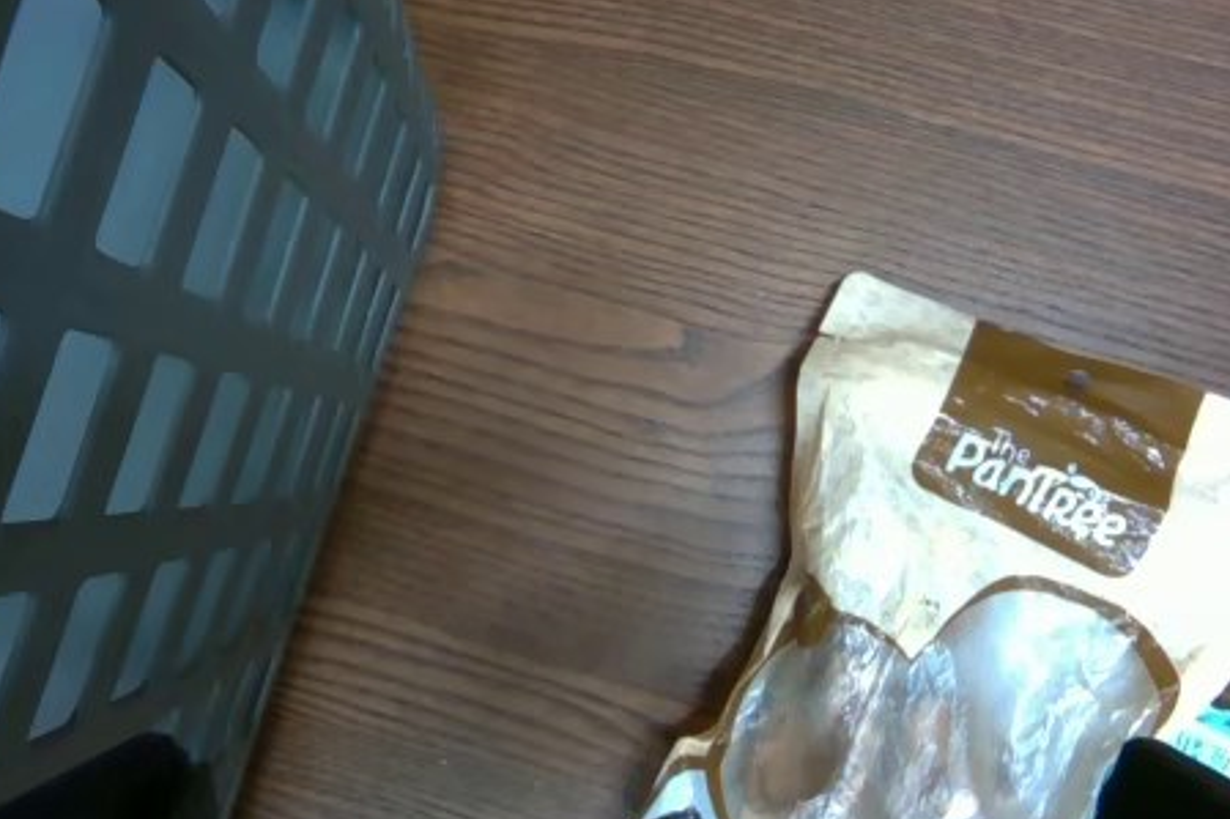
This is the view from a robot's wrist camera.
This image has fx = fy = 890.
Operator: Measure the width of the label @ 1056,439 from the image.
(A) 10.1 cm
(B) 7.0 cm
Robot: B
Operator: Report the depth value at the label @ 1056,439.
(A) 17.5 cm
(B) 26.1 cm
Robot: B
